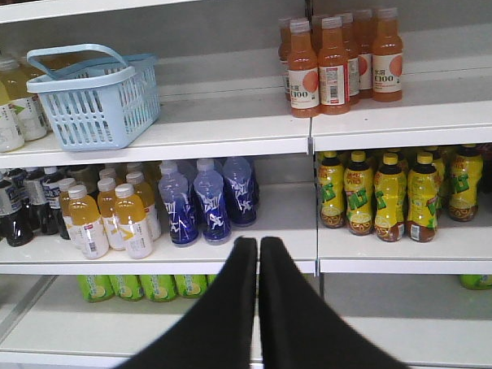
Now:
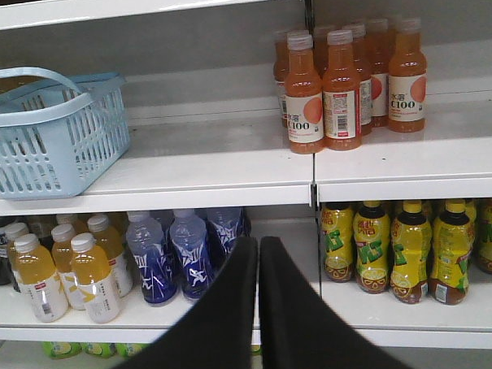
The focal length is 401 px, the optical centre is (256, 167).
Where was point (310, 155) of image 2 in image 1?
[308, 119]
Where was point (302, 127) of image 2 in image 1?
[302, 95]
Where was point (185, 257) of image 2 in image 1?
[206, 204]
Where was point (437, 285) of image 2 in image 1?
[412, 226]
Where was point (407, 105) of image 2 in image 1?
[387, 79]
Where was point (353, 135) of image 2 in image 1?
[342, 102]
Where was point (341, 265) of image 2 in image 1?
[334, 213]
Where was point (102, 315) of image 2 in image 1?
[138, 252]
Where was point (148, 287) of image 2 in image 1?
[175, 230]
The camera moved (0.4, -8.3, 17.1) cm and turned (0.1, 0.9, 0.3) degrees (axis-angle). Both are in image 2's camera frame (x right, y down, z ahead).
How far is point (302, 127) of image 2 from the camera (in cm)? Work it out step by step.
In image 1: (302, 95)
Lens distortion: small
Corrected for the turn = (302, 95) rotated by (-0.1, -0.9, -0.3) degrees = (295, 96)
Disparity in y = 96 − 127 = -31 px
Pixels from centre = 96 − 167 = -71 px
Depth = (focal length × move down − pixels from centre × move ahead) ÷ disparity = (401 × (-8.3) − (-71) × 17.1) ÷ (-31) = (-3328.3 − (-1214.1)) ÷ (-31) = -2114.2 ÷ (-31) = 68.2 cm
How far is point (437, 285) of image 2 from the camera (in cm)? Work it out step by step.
In image 1: (412, 226)
Lens distortion: small
Corrected for the turn = (412, 226) rotated by (-0.1, -0.9, -0.3) degrees = (405, 226)
Disparity in y = 226 − 285 = -59 px
Pixels from centre = 226 − 167 = 59 px
Depth = (focal length × move down − pixels from centre × move ahead) ÷ disparity = (401 × (-8.3) − 59 × 17.1) ÷ (-59) = (-3328.3 − 1008.9) ÷ (-59) = -4337.2 ÷ (-59) = 73.5 cm
